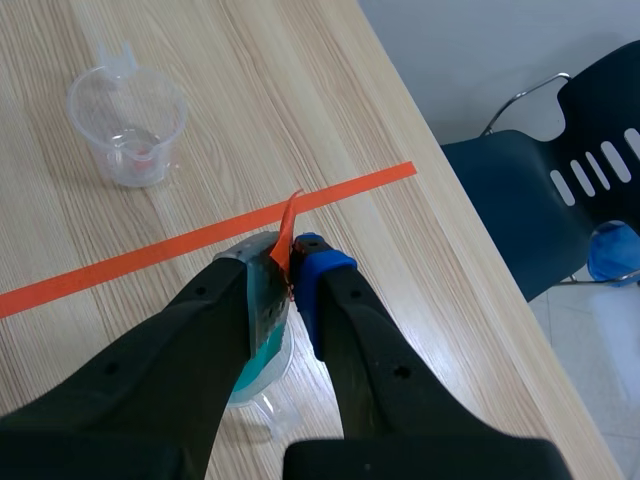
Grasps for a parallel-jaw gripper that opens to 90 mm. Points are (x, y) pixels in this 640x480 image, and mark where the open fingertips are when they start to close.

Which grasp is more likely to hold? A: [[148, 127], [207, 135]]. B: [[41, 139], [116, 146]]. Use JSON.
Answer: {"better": "A", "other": "slips"}

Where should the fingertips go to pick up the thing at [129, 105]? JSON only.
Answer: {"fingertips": [[45, 137], [110, 116]]}

